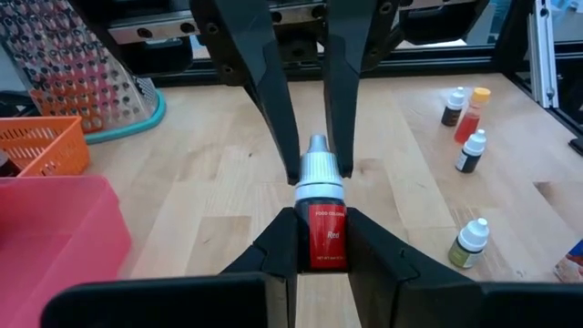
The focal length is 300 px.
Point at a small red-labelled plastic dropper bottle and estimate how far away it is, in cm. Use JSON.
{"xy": [480, 97], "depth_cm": 30.5}
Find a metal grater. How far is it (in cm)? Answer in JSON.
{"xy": [79, 85], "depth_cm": 36.2}
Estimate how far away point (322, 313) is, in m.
0.21
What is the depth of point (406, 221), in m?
0.27
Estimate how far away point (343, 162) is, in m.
0.10
